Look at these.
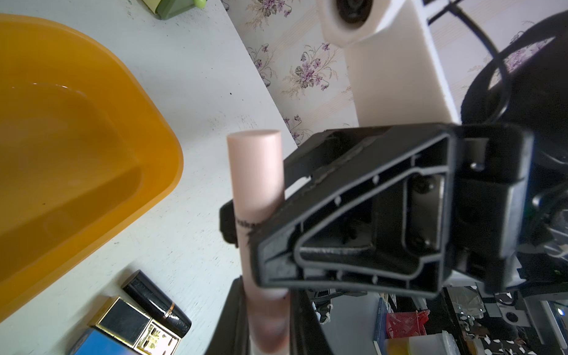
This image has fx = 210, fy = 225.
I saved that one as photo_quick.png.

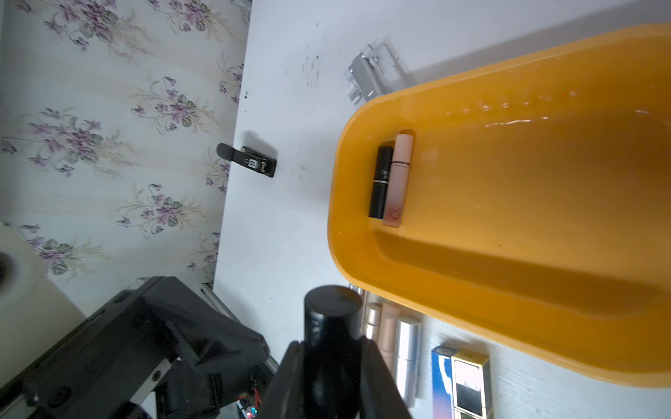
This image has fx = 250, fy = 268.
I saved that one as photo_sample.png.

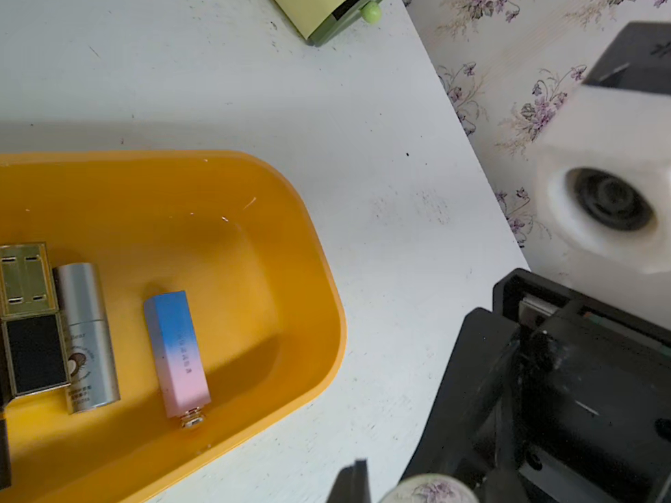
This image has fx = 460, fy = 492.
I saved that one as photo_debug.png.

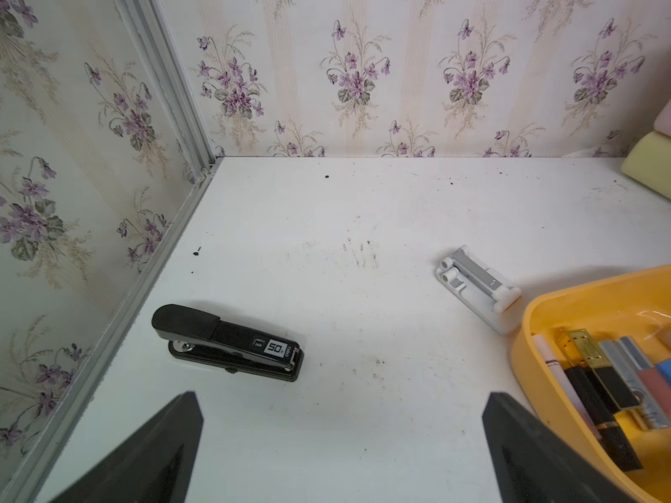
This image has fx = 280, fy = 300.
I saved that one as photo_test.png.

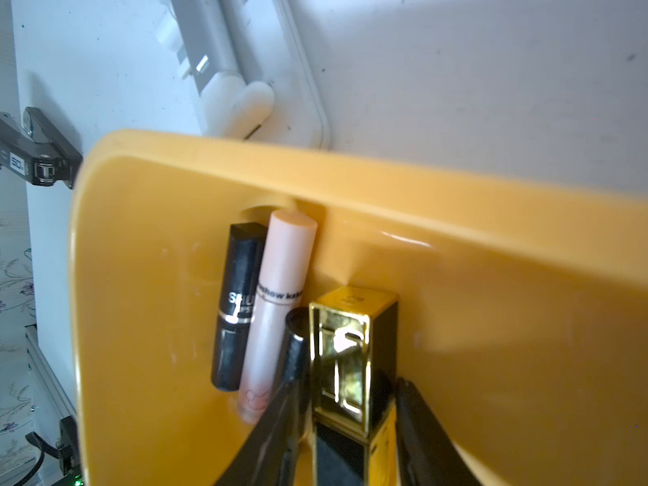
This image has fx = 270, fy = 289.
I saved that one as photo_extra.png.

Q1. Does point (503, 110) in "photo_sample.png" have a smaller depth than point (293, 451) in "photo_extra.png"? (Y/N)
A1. N

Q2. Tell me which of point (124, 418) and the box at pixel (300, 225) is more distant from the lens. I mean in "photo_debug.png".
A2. box at pixel (300, 225)

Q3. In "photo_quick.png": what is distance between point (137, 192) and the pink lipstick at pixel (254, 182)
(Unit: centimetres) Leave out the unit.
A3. 23.3

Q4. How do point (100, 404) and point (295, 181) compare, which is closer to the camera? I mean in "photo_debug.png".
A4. point (100, 404)

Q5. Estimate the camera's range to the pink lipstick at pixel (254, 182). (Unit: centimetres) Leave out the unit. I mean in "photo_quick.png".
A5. 6.2

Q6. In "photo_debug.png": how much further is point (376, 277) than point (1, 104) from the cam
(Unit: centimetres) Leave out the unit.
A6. 14.1

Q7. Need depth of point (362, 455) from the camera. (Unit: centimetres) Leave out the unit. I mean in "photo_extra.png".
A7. 8.2

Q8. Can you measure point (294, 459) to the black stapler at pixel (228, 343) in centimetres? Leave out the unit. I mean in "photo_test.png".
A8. 11.5

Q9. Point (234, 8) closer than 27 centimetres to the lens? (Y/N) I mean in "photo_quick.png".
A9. N

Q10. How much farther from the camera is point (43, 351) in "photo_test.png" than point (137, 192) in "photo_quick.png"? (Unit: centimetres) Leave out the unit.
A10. 9.4

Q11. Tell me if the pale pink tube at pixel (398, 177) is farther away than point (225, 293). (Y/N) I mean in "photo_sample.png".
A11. N

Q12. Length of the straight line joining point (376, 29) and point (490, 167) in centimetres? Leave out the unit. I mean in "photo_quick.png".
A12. 7.1

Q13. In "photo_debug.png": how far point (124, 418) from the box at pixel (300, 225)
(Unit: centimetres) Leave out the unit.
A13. 15.3

